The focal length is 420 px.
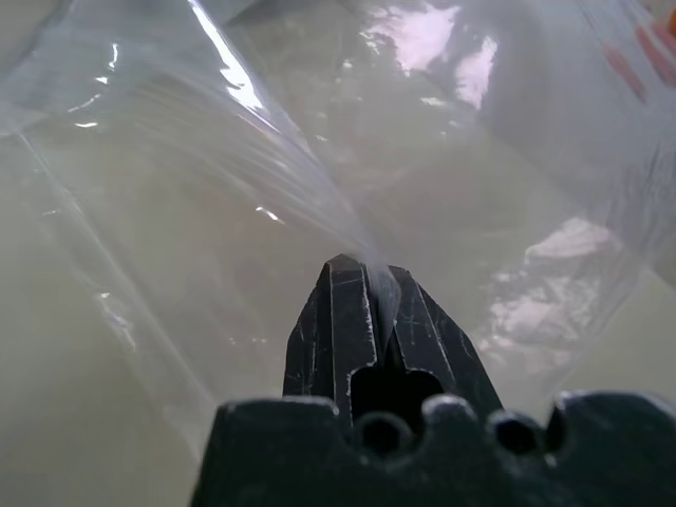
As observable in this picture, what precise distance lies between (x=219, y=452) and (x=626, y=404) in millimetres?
53

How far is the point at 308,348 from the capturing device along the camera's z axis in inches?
2.64

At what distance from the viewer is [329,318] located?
0.07 meters

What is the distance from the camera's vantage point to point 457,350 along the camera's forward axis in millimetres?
67

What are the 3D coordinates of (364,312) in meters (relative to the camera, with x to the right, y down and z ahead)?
(0.005, 0.010, 0.071)

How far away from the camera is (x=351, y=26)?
23.7 cm

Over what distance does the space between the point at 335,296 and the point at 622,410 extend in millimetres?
45

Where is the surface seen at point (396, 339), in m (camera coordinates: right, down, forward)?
(0.010, 0.014, 0.066)

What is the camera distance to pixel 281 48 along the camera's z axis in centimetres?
22.1

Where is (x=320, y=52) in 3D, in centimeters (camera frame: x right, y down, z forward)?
(-0.7, -11.0, 22.9)

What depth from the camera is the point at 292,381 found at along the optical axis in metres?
0.06

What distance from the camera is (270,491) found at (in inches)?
1.87

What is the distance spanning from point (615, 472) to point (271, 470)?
0.131 feet

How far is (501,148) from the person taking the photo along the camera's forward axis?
219 millimetres

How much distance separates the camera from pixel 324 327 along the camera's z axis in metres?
0.07
